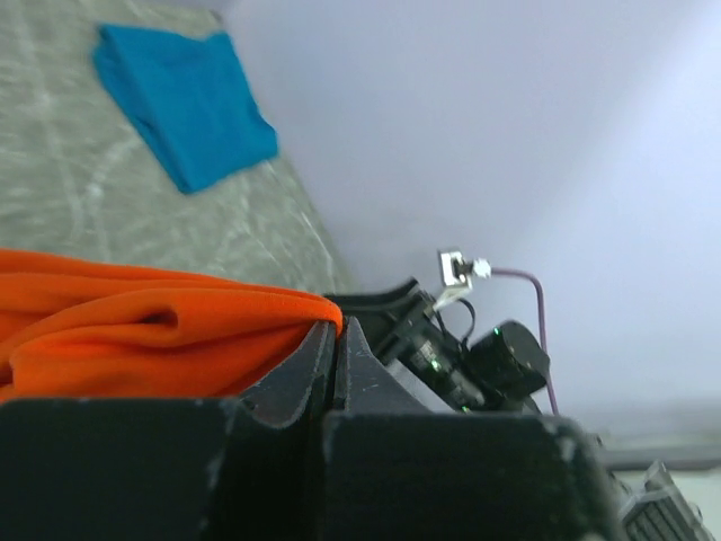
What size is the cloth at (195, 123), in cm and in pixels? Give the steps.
Actual span ~ 22.5 cm
Edges: (150, 29), (221, 177)
Apparent span = sqrt((221 - 150)**2 + (177 - 29)**2) = 164 px
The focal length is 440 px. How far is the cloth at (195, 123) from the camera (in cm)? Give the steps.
Depth = focal length * actual span / apparent span = 440 * 22.5 / 164 = 60.4 cm
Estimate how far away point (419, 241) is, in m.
0.786
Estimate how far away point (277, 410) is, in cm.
7.2
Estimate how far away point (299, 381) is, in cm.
8.9
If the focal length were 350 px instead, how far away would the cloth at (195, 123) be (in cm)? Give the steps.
Depth = focal length * actual span / apparent span = 350 * 22.5 / 164 = 48.0 cm
